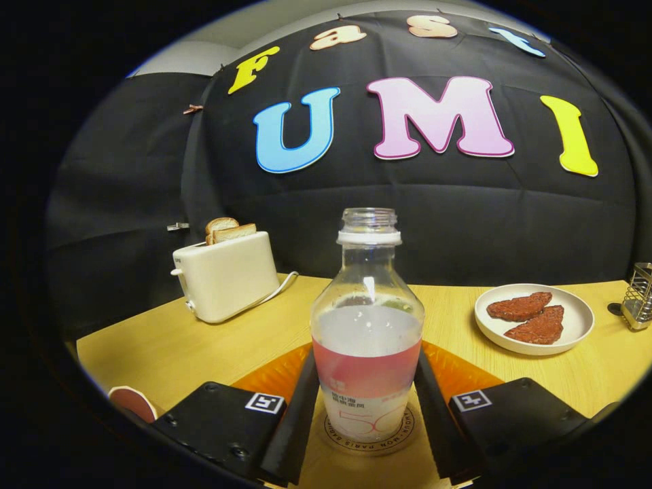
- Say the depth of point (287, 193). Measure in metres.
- 0.636 m
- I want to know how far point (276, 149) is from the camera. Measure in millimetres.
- 632 mm
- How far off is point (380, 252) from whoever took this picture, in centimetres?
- 9.9 cm
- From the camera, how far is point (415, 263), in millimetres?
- 493 mm
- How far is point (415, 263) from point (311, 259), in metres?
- 0.293 m
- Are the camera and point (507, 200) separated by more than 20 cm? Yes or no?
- Yes
